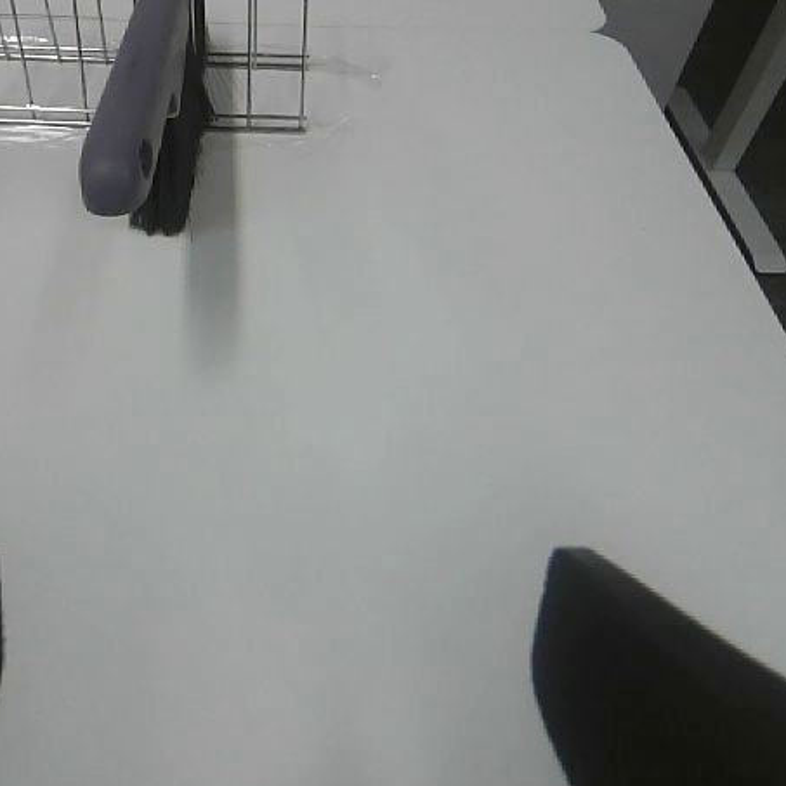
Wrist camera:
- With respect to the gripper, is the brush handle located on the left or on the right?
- Left
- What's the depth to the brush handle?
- 38.2 cm
